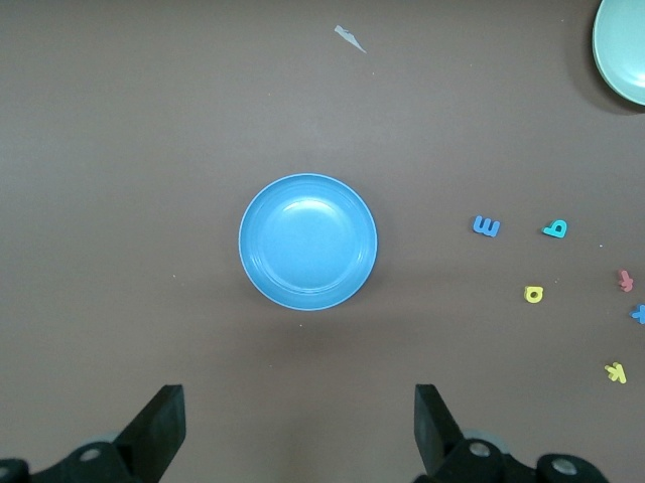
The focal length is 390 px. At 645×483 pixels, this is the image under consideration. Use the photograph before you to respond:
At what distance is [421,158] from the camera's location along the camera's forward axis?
56.3 cm

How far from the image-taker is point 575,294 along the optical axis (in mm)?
588

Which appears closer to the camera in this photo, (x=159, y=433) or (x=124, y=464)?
(x=124, y=464)

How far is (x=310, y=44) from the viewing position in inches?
21.41

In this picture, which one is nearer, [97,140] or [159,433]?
[159,433]

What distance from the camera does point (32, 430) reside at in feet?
2.06

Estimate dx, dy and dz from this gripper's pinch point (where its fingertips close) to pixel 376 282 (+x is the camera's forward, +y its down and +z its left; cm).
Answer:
(42.4, -0.8, -8.7)

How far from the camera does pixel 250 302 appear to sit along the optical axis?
23.42 inches

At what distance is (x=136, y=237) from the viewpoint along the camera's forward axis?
22.97 inches

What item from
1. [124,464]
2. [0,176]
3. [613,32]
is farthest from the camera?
[0,176]

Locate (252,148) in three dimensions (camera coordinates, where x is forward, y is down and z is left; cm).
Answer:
(56.4, -14.1, 10.6)

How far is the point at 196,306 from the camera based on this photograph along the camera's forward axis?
0.60 meters

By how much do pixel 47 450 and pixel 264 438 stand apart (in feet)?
1.17

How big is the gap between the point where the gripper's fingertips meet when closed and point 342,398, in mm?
486

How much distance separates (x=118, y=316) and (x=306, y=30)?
508mm

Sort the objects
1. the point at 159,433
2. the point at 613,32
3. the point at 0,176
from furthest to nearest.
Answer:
1. the point at 0,176
2. the point at 613,32
3. the point at 159,433

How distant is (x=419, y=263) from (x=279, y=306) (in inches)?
8.70

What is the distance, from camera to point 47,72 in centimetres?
55.2

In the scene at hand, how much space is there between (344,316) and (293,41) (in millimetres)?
404

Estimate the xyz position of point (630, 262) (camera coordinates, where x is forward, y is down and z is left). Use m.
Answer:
(0.580, 0.024, -0.457)

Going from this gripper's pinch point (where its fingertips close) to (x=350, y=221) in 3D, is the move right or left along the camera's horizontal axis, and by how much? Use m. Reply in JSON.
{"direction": "right", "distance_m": 0.046}

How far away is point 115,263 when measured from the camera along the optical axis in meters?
0.59

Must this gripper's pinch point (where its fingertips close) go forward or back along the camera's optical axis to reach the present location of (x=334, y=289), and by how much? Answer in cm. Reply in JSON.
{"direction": "forward", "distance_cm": 41.1}

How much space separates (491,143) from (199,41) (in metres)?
0.44

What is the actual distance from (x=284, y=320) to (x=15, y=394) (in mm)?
451

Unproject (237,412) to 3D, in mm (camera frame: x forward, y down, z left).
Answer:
(619, 265, 141)

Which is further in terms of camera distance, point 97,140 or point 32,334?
point 32,334
